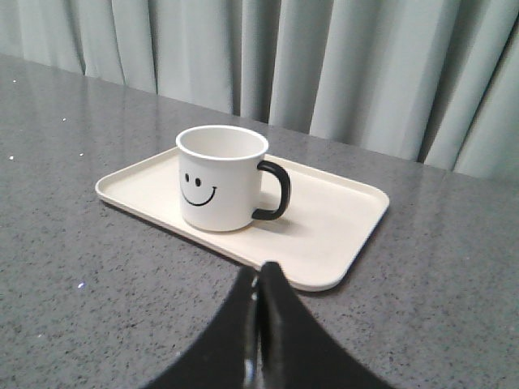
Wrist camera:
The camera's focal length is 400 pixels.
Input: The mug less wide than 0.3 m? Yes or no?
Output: yes
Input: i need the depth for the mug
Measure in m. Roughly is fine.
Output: 0.37 m from the camera.
